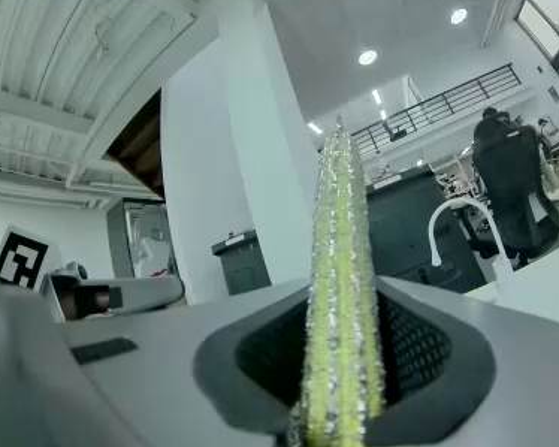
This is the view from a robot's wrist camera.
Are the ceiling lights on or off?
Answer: The ceiling lights are on.
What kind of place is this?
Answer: An indoor workshop or lab
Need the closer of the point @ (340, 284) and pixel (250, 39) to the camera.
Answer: the point @ (340, 284)
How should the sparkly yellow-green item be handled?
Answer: Grip it gently around its sides so its textured surface isn't crushed.
